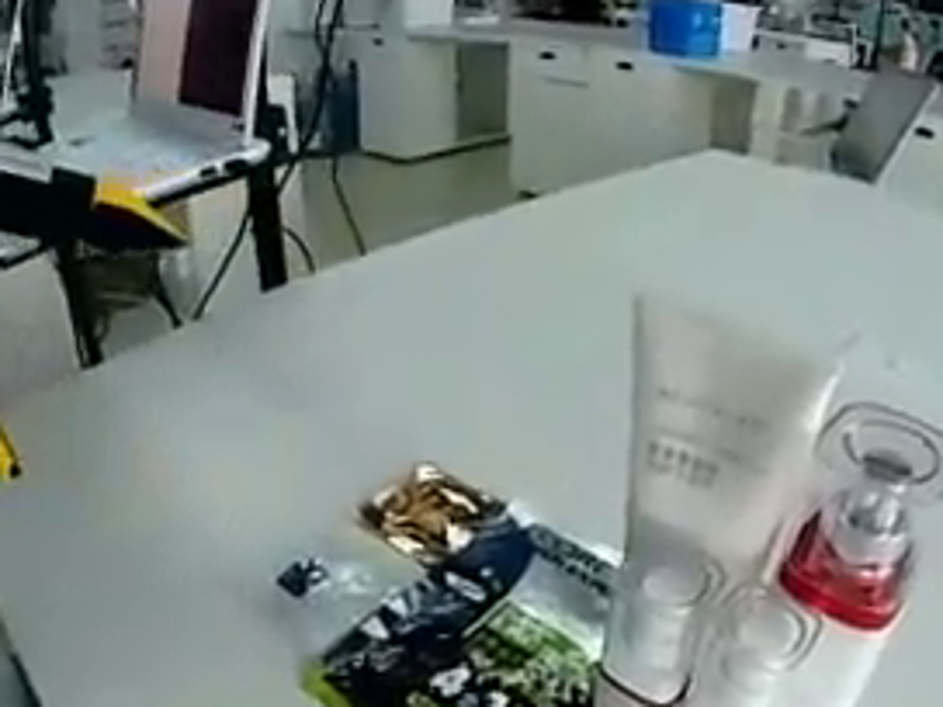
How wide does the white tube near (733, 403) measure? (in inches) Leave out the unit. 2.1
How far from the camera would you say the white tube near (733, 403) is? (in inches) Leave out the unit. 7.6
